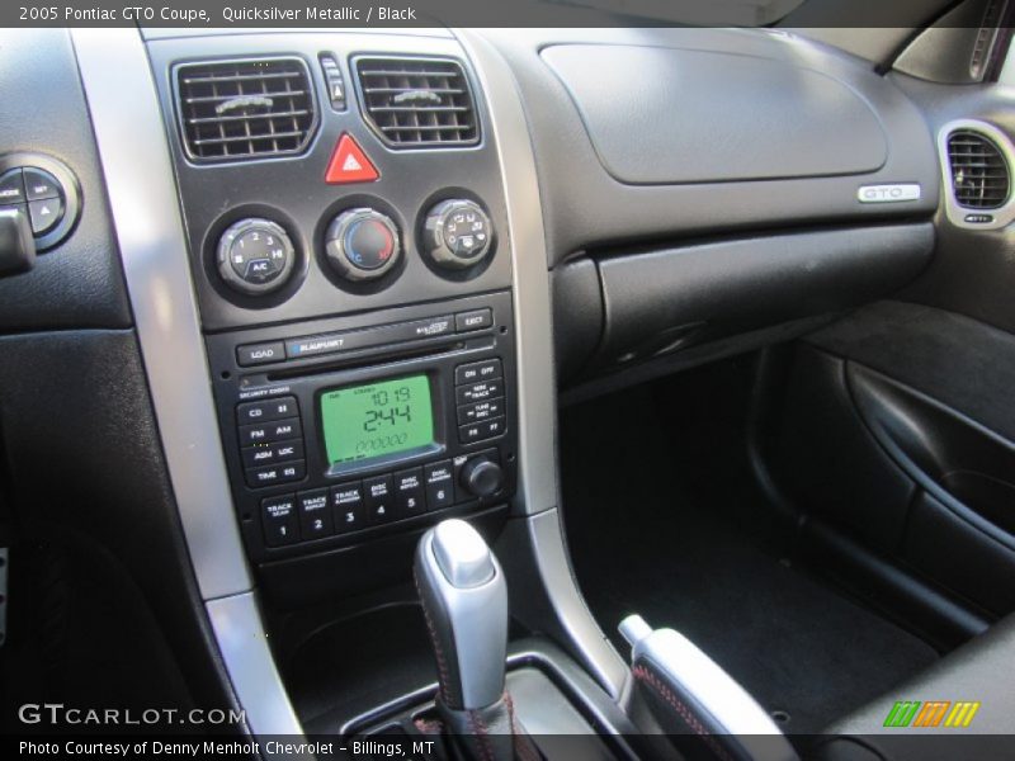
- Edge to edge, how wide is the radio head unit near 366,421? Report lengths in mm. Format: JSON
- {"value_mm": 194}
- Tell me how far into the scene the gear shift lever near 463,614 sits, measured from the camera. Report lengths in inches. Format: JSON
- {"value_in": 31.4}
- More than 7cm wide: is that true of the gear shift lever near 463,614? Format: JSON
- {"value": false}
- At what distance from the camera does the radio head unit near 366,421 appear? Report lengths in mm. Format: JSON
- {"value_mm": 907}
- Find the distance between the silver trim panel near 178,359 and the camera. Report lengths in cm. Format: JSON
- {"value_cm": 84.2}
